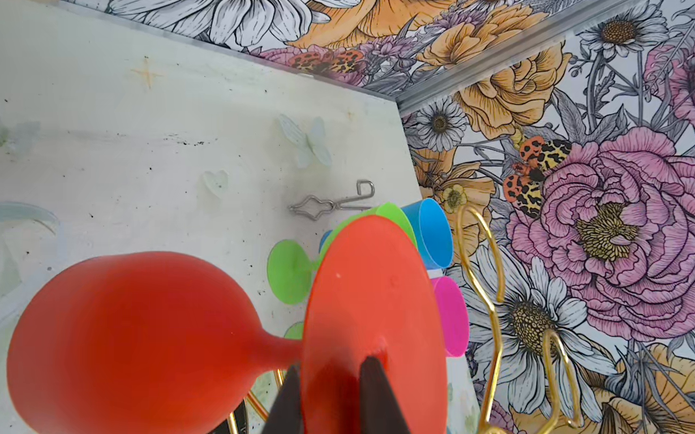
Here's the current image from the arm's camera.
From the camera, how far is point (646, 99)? about 66.1 cm
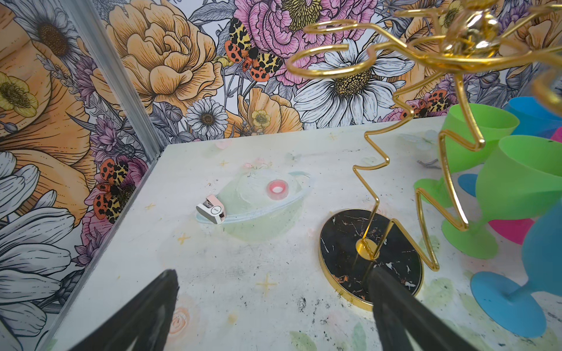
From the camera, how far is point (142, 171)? about 60.8 cm
